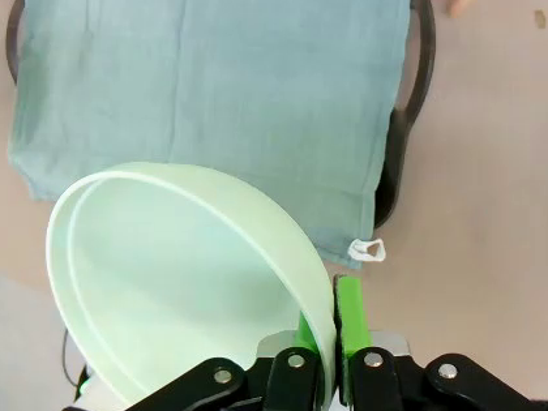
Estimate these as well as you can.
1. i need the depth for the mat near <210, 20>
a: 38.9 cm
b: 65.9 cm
a
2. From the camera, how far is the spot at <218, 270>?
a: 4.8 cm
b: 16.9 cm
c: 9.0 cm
b
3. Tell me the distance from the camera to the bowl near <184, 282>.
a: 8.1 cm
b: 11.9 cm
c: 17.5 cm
c
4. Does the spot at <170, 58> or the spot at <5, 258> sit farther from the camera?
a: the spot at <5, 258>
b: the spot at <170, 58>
a
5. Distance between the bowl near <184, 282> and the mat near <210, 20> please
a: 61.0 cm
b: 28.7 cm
b
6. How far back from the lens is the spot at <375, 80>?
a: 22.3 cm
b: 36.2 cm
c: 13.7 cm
b
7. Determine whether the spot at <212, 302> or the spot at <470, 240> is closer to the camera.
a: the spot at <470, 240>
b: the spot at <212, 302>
b
